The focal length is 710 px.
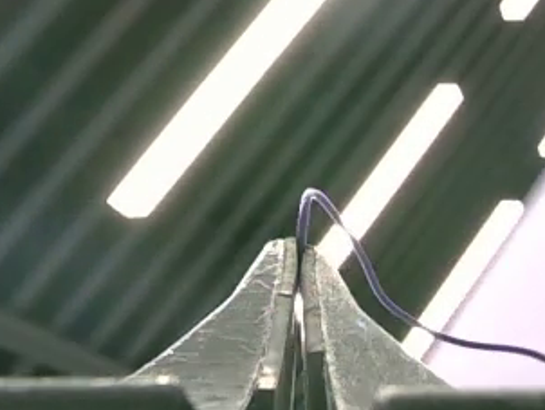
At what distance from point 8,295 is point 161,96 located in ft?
1.983

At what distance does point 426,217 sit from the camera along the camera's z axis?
2.663 meters

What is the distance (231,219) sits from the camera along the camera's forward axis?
2.029 m

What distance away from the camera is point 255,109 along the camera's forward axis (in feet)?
6.275

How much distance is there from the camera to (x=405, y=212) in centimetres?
256.2

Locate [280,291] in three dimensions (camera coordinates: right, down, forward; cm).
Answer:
(0.1, 1.4, 11.3)

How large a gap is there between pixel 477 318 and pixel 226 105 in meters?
1.175

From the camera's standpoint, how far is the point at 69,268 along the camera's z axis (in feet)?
5.909

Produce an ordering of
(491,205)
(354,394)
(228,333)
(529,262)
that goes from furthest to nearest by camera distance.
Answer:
(491,205) → (529,262) → (228,333) → (354,394)

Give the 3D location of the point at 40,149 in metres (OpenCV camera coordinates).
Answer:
(-0.526, -0.128, 1.630)

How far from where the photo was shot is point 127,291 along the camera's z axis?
1928 mm

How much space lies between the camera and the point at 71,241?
1.773m

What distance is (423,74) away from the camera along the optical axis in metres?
2.306

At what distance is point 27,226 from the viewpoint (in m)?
1.695

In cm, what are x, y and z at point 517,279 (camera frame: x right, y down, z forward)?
(26.4, 8.0, 75.4)

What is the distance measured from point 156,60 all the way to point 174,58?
4.5cm

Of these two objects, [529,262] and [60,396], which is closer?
[60,396]

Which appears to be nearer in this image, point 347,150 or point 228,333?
point 228,333

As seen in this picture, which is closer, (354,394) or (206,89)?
(354,394)

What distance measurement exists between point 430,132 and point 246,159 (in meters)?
0.798

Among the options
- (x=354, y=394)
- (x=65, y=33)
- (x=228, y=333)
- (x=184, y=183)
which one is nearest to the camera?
(x=354, y=394)

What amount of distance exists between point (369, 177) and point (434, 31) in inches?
20.48

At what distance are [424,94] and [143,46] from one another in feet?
3.547
